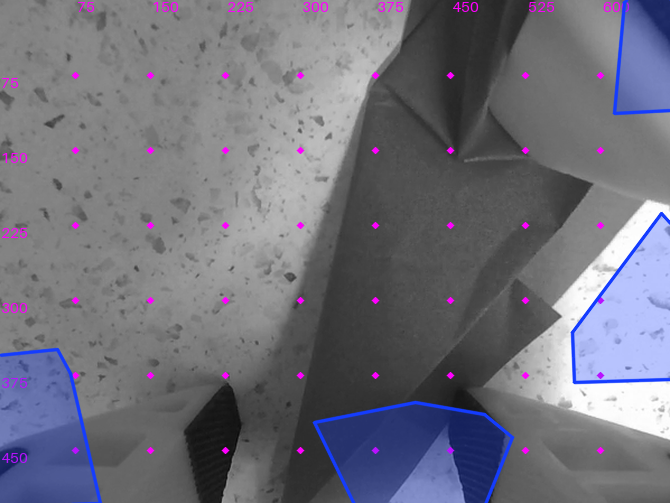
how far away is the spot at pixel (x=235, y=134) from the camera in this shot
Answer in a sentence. The spot at pixel (x=235, y=134) appears at a camera distance of 8.2 centimetres.
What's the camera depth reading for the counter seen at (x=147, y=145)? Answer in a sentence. The distance from the camera to the counter seen at (x=147, y=145) is 8.3 centimetres.
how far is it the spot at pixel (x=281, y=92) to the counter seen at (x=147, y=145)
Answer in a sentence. Measured point to point, the spot at pixel (x=281, y=92) and the counter seen at (x=147, y=145) are 2.8 centimetres apart.
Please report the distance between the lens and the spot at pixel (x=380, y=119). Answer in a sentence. Along the camera's viewing axis, the spot at pixel (x=380, y=119) is 7.7 centimetres out.
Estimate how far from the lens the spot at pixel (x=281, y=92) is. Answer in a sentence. The range from the camera to the spot at pixel (x=281, y=92) is 8.0 centimetres.
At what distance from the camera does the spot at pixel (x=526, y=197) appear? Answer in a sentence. The camera depth at the spot at pixel (x=526, y=197) is 7.7 centimetres.
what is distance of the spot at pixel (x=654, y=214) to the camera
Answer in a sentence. Relative to the camera, the spot at pixel (x=654, y=214) sits at a depth of 8.2 centimetres.
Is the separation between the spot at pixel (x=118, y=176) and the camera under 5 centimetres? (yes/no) No.
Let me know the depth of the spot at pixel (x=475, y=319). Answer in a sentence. The depth of the spot at pixel (x=475, y=319) is 7.7 centimetres.
